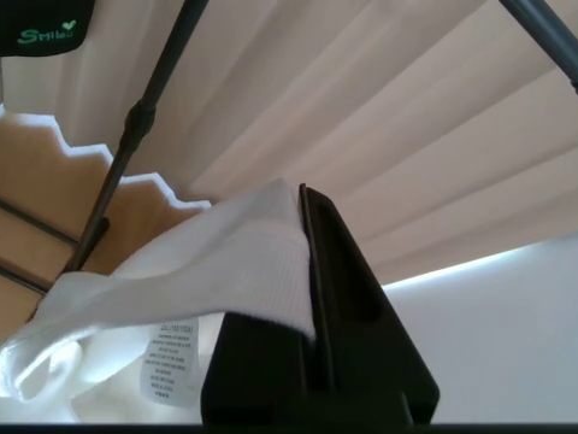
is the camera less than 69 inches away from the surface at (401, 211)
yes
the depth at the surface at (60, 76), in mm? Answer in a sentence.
Along the camera's viewing axis, the surface at (60, 76) is 1015 millimetres out.
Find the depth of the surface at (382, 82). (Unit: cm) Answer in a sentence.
The distance between the lens and the surface at (382, 82) is 82.3 centimetres.
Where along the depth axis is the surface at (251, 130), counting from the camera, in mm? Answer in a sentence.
The surface at (251, 130) is at a depth of 1015 millimetres.
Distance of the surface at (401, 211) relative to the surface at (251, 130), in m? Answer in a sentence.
The straight-line distance between the surface at (251, 130) and the surface at (401, 211) is 0.473 metres.
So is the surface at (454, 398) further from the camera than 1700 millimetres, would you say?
no
